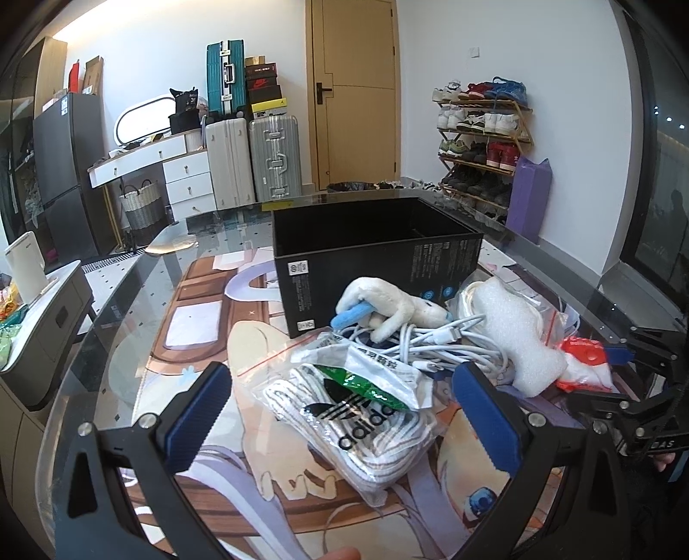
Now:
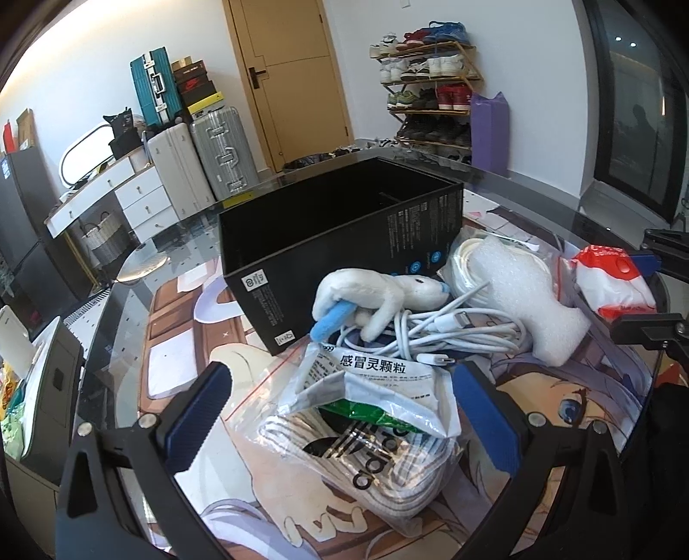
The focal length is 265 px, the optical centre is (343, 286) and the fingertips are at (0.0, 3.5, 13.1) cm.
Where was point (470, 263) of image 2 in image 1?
[474, 298]
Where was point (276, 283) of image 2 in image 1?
[313, 276]
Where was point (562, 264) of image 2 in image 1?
[557, 318]
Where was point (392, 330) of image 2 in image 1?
[397, 338]
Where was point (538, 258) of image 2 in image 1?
[533, 307]
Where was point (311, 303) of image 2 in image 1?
[337, 300]
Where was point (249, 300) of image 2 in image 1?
[288, 283]
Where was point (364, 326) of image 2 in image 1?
[375, 329]
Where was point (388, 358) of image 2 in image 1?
[389, 358]
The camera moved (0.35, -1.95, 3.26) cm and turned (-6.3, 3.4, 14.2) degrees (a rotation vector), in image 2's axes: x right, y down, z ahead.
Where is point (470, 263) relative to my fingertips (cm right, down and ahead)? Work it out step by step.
Same point in image 1: (474, 298)
Lens distortion: small
With the camera's turn undone = (474, 298) rotated by (6.3, -3.4, -14.2) degrees = (451, 239)
Parallax in y = 239 - 263 = -24 px
Pixels from centre = 239 - 286 = -47 px
Depth = (focal length * move down - pixels from centre * move ahead) / parallax = (265 * (-1.95) - (-47) * 3.26) / (-24) = (-516.75 - (-153.22)) / (-24) = -363.53 / (-24) = 15.1 cm
Right of the camera: about 7.9 cm
Down from the camera: about -1.4 cm
Offset = (right, down, depth) - fingertips = (7.9, -1.4, 15.1) - (0.0, 3.5, 13.1) = (7.9, -4.9, 2.0) cm
Between the fingers? no
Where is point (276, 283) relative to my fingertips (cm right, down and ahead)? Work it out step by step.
Same point in image 1: (313, 276)
Lens distortion: small
With the camera's turn undone = (313, 276) rotated by (6.3, -3.4, -14.2) degrees = (292, 256)
Parallax in y = 256 - 283 = -27 px
Pixels from centre = 256 - 286 = -30 px
Depth = (focal length * move down - pixels from centre * move ahead) / parallax = (265 * (-1.95) - (-30) * 3.26) / (-27) = (-516.75 - (-97.8)) / (-27) = -418.95 / (-27) = 15.5 cm
Right of the camera = (x - centre x) * depth / focal length = (276 - 343) * 15.5 / 265 = -3.9 cm
Down from the camera = (y - centre y) * depth / focal length = (283 - 286) * 15.5 / 265 = -0.2 cm
Offset = (right, down, depth) - fingertips = (-3.9, -0.2, 15.5) - (0.0, 3.5, 13.1) = (-3.9, -3.7, 2.4) cm
Between the fingers? no
